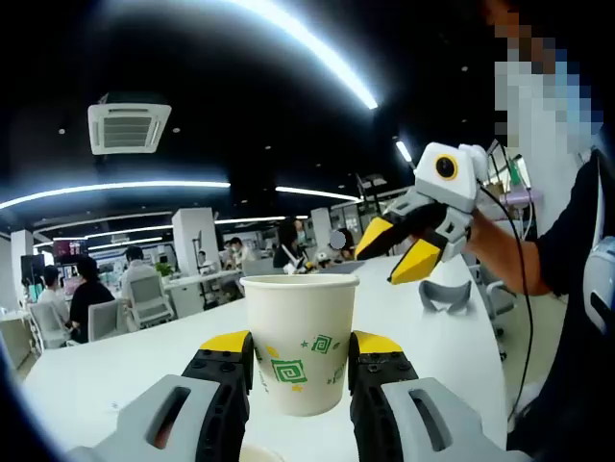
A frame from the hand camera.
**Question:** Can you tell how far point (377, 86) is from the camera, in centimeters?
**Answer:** 185.9

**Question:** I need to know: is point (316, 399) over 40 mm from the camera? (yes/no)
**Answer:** yes

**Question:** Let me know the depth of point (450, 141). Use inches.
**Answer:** 130.2

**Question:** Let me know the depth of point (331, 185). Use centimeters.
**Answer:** 550.4

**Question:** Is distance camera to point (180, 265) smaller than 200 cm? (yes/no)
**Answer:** no

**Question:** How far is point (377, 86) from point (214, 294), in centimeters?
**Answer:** 455.1

